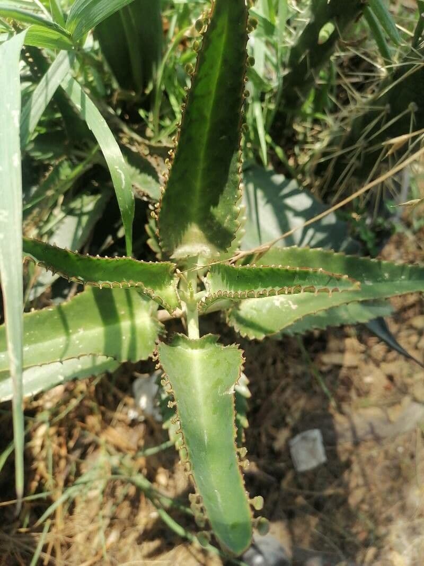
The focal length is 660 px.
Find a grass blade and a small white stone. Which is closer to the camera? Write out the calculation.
Grass blade: pixel (107, 152), depth ≈ 35.4 cm
Small white stone: pixel (307, 450), depth ≈ 51.5 cm
Depths: 35.4 < 51.5
Closer to the camera: grass blade
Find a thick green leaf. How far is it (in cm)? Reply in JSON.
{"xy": [211, 430], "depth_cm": 31.7}
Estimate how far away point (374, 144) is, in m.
0.429
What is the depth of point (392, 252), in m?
0.554
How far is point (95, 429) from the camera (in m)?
0.503
